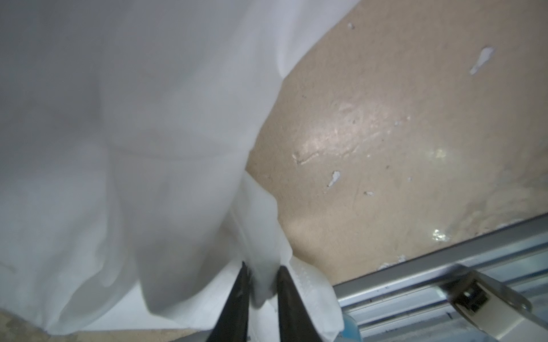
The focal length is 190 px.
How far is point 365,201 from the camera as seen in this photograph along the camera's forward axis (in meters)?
0.11

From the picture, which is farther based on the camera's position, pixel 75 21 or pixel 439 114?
pixel 439 114

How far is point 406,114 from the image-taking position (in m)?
0.09

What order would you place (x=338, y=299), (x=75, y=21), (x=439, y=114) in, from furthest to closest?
(x=338, y=299) → (x=439, y=114) → (x=75, y=21)

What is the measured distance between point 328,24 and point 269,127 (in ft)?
0.15

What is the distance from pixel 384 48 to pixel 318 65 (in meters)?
0.03

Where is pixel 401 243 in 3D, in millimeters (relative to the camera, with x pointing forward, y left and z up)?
(126, -90, -48)

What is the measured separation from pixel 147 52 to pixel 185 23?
1.9 centimetres

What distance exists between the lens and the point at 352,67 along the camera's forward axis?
8.4 cm

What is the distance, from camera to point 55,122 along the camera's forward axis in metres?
0.09

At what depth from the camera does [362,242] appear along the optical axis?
0.408 feet

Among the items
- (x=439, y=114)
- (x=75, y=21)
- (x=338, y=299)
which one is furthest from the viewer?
(x=338, y=299)

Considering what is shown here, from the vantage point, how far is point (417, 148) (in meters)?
0.10

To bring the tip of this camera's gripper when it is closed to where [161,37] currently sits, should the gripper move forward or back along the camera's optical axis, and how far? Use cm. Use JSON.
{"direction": "back", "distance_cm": 1.9}

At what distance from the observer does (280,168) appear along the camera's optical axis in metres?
0.10

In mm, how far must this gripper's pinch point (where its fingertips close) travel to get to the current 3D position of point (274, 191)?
40

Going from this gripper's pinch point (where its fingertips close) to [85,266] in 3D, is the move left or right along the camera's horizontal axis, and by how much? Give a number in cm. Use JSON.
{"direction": "left", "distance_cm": 10.4}

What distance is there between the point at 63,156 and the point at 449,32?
0.18 metres

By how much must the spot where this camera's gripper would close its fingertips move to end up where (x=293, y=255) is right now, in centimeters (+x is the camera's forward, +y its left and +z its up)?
(3.2, -2.0, -0.4)

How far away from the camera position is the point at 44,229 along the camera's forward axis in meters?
0.10

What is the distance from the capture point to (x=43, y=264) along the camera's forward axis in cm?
11.0

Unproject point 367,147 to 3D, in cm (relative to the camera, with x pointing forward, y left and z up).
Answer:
(9.9, -5.3, 0.9)

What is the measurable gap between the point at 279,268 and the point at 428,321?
6.60 inches

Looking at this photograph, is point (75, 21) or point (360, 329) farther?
point (360, 329)

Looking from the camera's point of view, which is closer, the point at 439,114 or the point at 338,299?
the point at 439,114

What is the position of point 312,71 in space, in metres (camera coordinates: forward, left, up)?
(0.085, -0.022, 0.039)

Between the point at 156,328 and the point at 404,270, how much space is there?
0.18 meters
